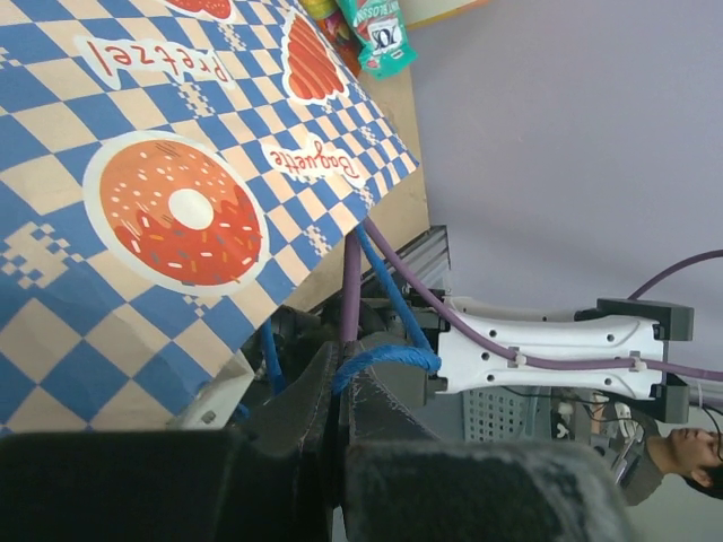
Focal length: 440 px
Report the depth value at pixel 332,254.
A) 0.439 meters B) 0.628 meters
B
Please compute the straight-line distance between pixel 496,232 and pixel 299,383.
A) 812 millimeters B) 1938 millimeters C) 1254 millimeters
A
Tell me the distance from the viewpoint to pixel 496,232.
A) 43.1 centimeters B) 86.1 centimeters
B
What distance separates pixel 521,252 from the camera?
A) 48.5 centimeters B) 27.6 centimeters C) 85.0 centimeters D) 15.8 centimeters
C
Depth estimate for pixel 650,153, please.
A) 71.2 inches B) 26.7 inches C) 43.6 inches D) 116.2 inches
B
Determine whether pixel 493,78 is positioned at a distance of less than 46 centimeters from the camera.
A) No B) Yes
A
